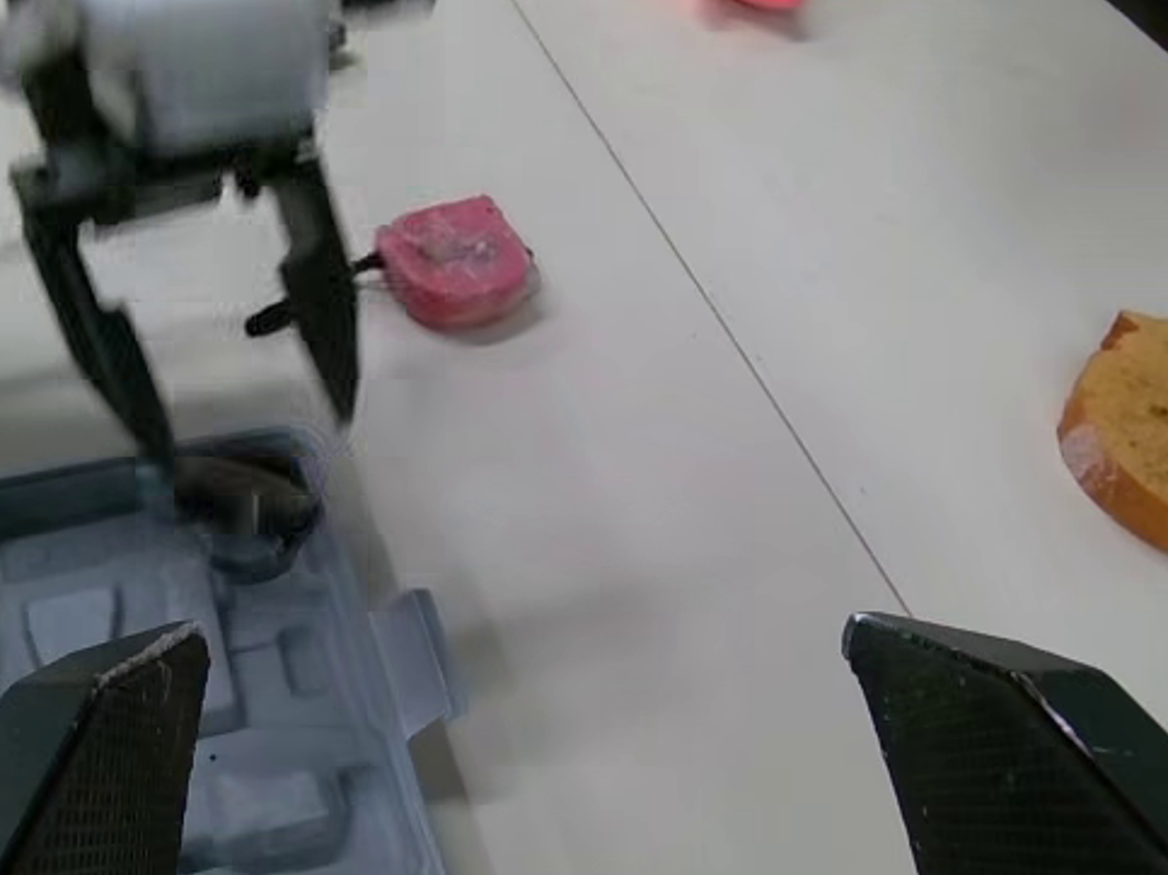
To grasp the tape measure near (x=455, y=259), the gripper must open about 5.8 cm.
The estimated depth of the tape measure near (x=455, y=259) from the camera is 38.2 cm.
